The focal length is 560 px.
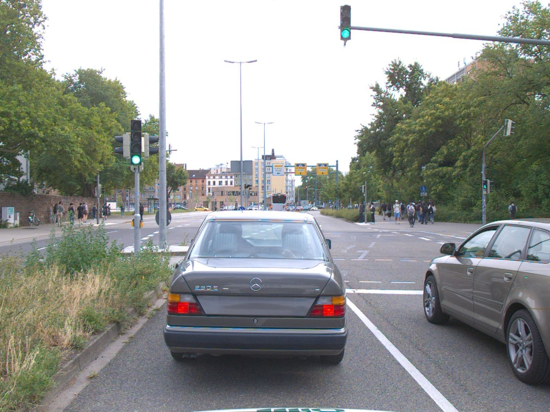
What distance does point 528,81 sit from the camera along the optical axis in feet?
125

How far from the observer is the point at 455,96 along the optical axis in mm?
53091

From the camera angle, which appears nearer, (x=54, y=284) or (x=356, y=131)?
(x=54, y=284)

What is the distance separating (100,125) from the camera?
40.9 meters

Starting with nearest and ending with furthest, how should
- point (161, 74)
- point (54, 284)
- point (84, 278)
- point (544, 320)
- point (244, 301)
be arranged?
1. point (244, 301)
2. point (544, 320)
3. point (54, 284)
4. point (84, 278)
5. point (161, 74)

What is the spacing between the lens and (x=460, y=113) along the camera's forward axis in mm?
48438

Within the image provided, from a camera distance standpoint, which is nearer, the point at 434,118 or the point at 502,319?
the point at 502,319

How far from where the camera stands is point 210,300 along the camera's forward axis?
4470 millimetres

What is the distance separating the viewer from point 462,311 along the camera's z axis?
6.64 metres

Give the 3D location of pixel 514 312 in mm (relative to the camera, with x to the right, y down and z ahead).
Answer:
(2303, 980, 5364)

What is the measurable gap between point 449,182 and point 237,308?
46291 millimetres

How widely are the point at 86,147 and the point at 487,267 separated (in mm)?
35995

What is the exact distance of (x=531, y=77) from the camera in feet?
127

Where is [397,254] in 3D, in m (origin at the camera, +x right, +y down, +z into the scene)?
(3.92, 1.48, 17.86)

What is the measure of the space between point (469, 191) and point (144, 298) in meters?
40.1

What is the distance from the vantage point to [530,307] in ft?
17.1

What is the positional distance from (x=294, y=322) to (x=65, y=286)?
10.5 ft

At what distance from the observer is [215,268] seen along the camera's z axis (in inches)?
178

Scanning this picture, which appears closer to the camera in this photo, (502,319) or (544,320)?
(544,320)

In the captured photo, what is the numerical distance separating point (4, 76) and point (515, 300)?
38.5 meters

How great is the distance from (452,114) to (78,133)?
31577mm

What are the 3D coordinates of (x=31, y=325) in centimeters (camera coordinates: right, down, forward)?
(-218, 102, 495)

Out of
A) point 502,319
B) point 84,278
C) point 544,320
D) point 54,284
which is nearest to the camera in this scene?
point 544,320
